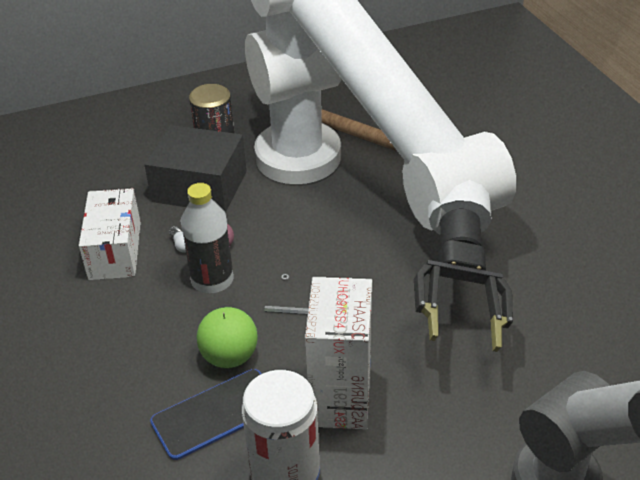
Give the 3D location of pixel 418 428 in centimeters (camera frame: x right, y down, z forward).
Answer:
(12.1, 23.1, 109.3)

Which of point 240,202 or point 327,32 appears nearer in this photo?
point 327,32

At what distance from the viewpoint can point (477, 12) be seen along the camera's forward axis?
6.126ft

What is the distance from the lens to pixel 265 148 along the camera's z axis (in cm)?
147.1

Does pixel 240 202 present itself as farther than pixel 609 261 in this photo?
Yes

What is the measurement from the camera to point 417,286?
3.655 ft

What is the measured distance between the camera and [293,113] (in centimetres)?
139.2

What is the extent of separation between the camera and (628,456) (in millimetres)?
1056

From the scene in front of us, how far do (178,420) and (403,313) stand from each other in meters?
0.342

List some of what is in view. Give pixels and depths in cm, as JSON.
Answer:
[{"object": "box", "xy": [340, 350], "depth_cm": 99.8}]

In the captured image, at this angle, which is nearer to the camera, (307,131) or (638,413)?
(638,413)

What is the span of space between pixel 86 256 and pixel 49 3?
20.44 inches

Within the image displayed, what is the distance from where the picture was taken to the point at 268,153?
4.792 ft

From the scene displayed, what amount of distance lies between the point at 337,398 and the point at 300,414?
0.411 ft

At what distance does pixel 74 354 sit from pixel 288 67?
1.681 feet

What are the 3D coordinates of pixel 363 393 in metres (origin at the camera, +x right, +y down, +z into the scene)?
(0.051, 0.180, 1.046)

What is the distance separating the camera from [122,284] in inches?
50.89

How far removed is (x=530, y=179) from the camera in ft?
4.753
